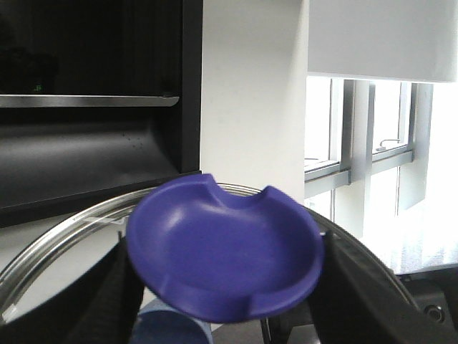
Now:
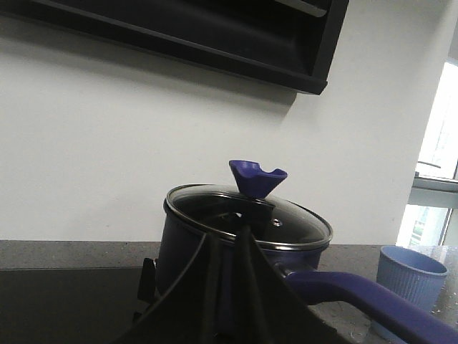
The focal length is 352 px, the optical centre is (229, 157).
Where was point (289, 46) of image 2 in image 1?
[146, 141]
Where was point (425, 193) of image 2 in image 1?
[310, 184]
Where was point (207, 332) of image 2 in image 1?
on the gripper
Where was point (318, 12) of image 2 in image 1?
[169, 101]
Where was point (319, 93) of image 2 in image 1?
hidden
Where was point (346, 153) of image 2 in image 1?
hidden
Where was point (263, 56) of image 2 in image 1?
[115, 167]
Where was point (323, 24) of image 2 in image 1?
[180, 111]
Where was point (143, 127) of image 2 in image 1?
out of view
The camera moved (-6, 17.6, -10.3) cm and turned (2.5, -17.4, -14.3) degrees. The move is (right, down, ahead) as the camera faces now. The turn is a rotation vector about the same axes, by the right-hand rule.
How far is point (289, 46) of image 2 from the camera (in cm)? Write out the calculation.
Same point in image 1: (146, 141)
Lens distortion: small
Corrected for the turn = (146, 141) rotated by (-2.5, 17.4, 14.3) degrees = (258, 150)
Shift in y = 150 − 46 = 104 px
Pixels from centre = 150 − 157 = -7 px
Depth = (focal length × move down − pixels from centre × move ahead) ÷ shift = (352 × 17.6 − (-7) × (-10.3)) ÷ 104 = (6195.2 − 72.1) ÷ 104 = 6123.1 ÷ 104 = 58.9 cm
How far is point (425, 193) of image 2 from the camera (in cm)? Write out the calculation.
Same point in image 1: (310, 184)
Lens distortion: small
Corrected for the turn = (310, 184) rotated by (-2.5, 17.4, 14.3) degrees = (422, 240)
Shift in y = 240 − 193 = 47 px
Pixels from centre = 240 − 157 = 83 px
Depth = (focal length × move down − pixels from centre × move ahead) ÷ shift = (352 × 17.6 − 83 × (-10.3)) ÷ 47 = (6195.2 − (-854.9)) ÷ 47 = 7050.1 ÷ 47 = 150.0 cm
